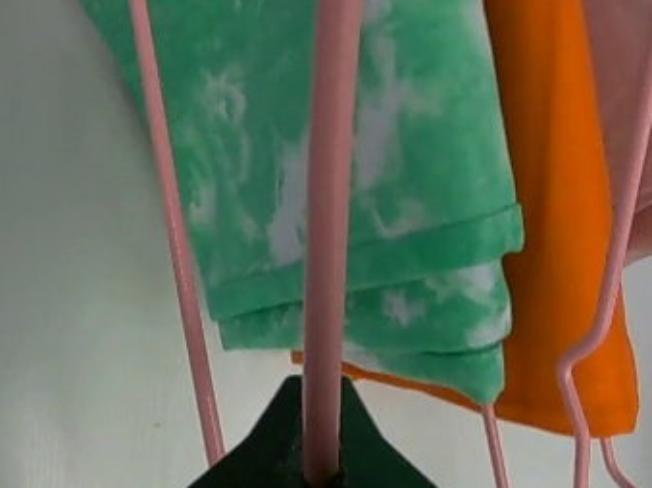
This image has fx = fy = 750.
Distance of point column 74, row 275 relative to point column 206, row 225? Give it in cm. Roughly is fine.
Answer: Roughly 10 cm.
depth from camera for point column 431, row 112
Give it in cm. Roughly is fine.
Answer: Maybe 24 cm.
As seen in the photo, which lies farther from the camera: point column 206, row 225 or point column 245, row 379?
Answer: Point column 245, row 379 is more distant.
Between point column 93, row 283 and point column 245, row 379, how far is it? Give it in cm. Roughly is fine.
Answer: They're about 11 cm apart.
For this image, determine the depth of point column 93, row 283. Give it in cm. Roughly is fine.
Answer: 45 cm or so.
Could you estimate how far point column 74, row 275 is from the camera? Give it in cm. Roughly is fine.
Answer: That's 45 cm.
